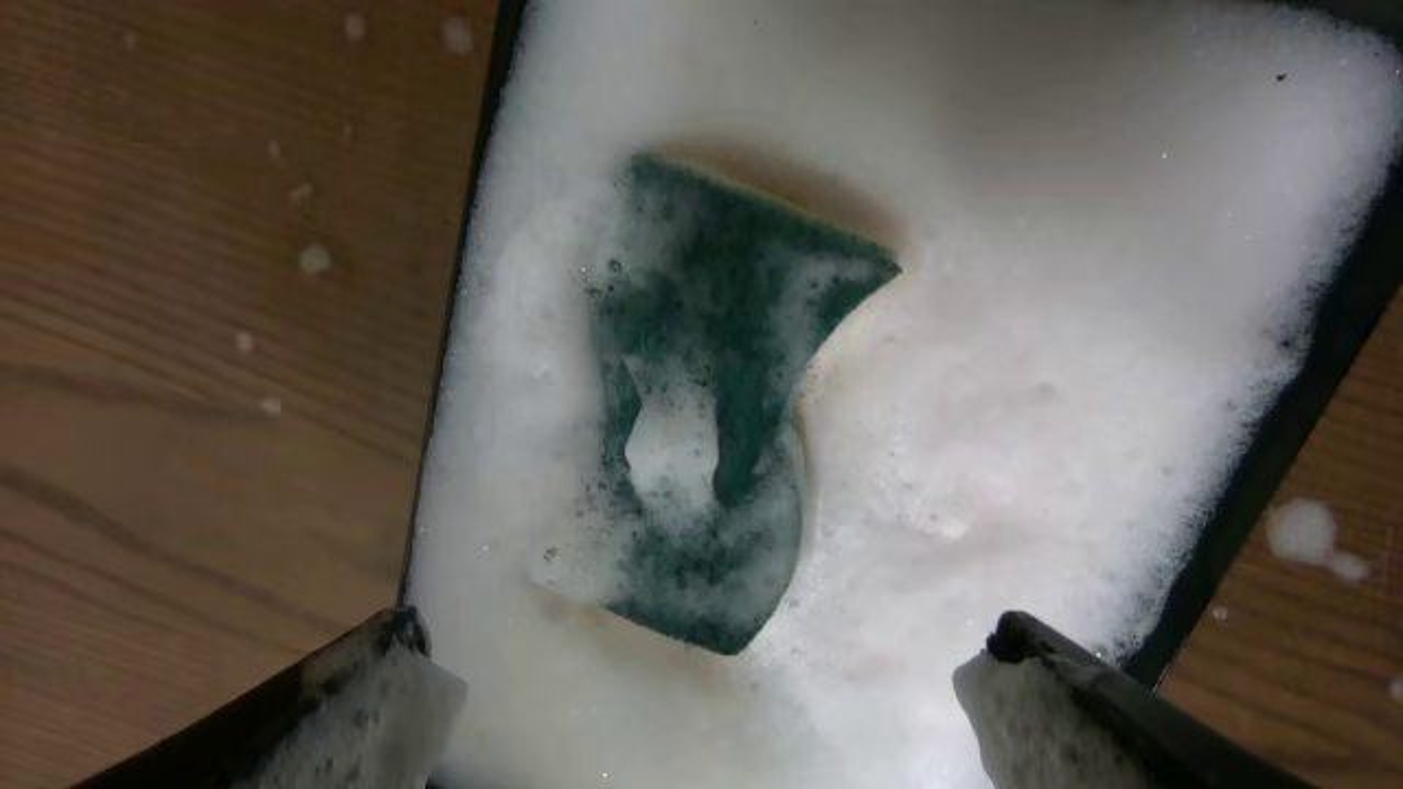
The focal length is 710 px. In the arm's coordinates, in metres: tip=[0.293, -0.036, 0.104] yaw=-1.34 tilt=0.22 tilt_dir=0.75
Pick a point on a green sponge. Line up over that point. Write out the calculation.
Green sponge: at (728, 281)
Going straight down, the gripper lands at: (743, 428)
Error right in the image: about -0.004 m
Error up in the image: about 0.038 m
Image right, in the arm's axes = (cos(yaw), sin(yaw)) = (cos(-1.34), sin(-1.34)) = (0.229, -0.973)
Image up, in the arm's axes = (-sin(yaw), cos(yaw)) = (0.973, 0.229)
Move = error right * image right + error up * image up = -0.004 * (0.229, -0.973) + 0.038 * (0.973, 0.229) = (0.036, 0.013) m
Target = tip + move = (0.293, -0.036) + (0.036, 0.013) = (0.329, -0.023) m
Length of the move = sqrt(0.036^2 + 0.013^2) = 0.038 m
Lined up already (within 0.02 m)? 0.038 >= 0.02, so no
